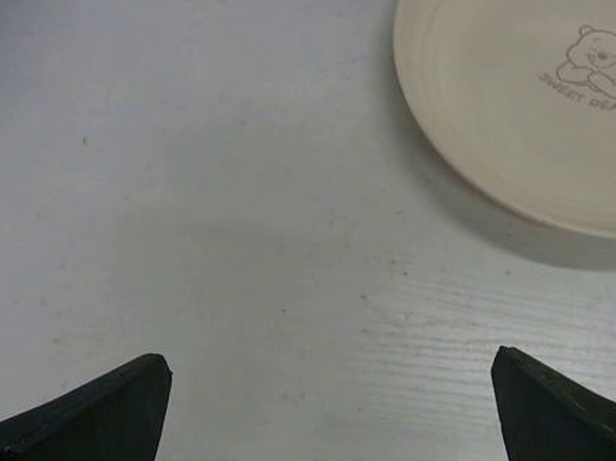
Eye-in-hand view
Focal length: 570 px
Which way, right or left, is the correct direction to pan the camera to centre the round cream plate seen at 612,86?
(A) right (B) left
A

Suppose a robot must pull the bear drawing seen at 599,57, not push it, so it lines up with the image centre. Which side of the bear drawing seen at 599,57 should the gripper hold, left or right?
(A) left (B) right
A

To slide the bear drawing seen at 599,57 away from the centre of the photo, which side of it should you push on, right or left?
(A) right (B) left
B

